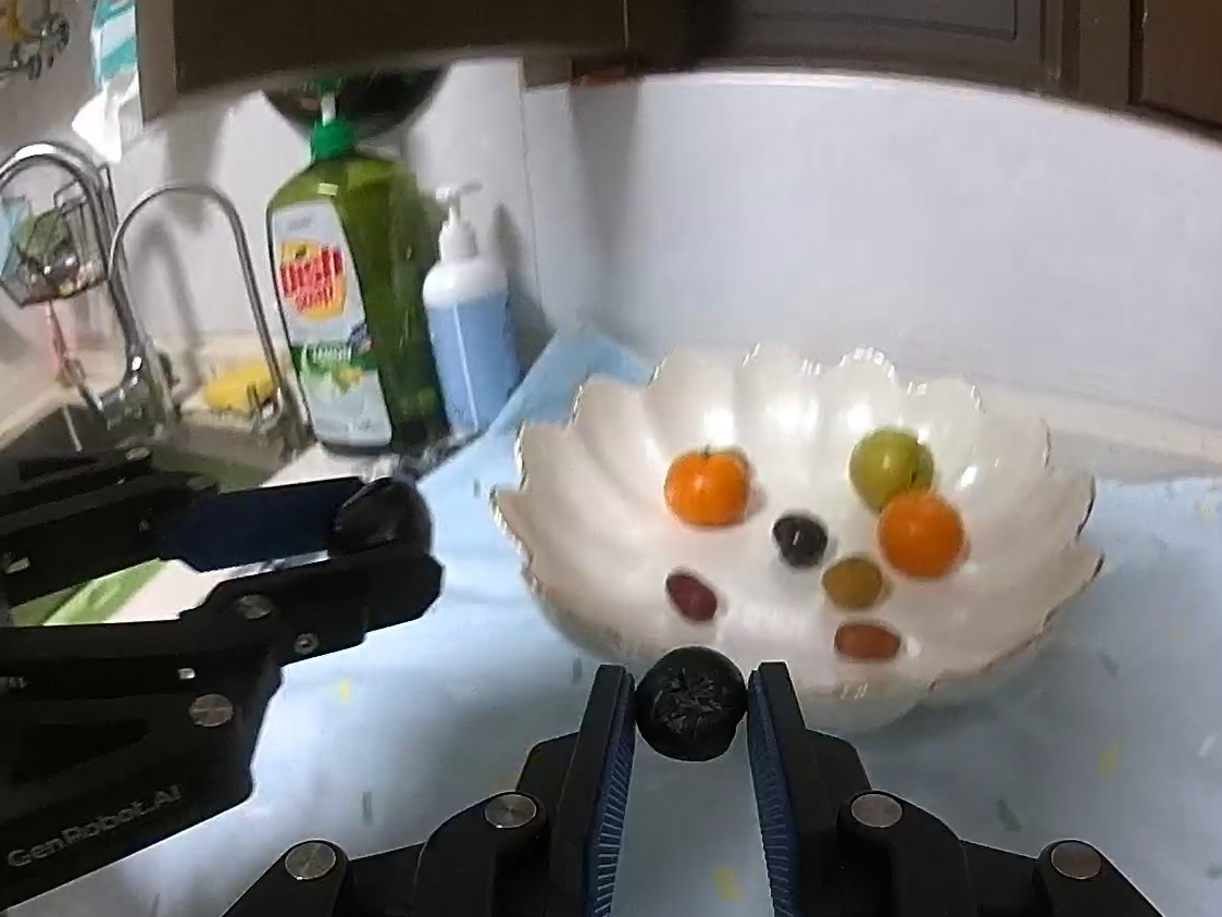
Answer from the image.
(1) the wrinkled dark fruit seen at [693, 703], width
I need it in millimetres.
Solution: Side to side, the width of the wrinkled dark fruit seen at [693, 703] is about 20 mm.
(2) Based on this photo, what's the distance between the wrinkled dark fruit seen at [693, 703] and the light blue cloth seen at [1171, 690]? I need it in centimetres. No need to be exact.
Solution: The wrinkled dark fruit seen at [693, 703] and the light blue cloth seen at [1171, 690] are 28 cm apart.
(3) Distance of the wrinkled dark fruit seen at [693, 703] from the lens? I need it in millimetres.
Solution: The depth of the wrinkled dark fruit seen at [693, 703] is 118 mm.
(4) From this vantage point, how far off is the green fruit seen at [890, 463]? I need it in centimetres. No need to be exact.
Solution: From the viewpoint of this photo, the green fruit seen at [890, 463] is 36 cm away.
